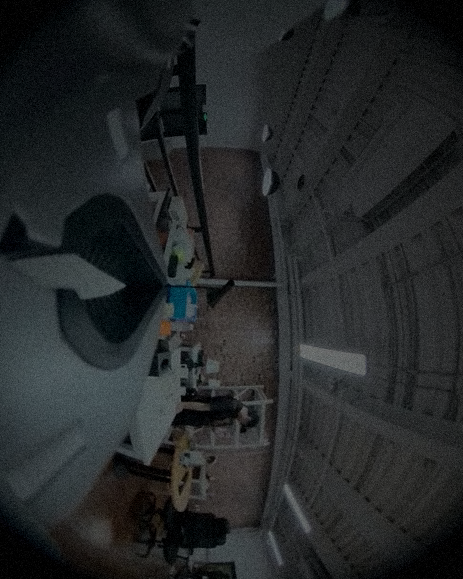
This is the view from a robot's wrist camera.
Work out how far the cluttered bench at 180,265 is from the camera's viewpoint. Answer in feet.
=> about 3.0 feet
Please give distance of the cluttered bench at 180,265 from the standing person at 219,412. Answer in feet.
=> about 4.7 feet
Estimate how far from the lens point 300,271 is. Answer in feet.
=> about 10.4 feet
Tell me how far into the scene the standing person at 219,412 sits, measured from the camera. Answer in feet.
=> about 3.9 feet
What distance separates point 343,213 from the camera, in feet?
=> about 5.3 feet
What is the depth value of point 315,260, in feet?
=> about 8.5 feet
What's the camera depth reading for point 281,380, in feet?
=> about 8.8 feet
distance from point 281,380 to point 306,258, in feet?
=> about 8.6 feet
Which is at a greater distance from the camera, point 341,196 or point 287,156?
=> point 287,156
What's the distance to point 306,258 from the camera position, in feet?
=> about 9.3 feet
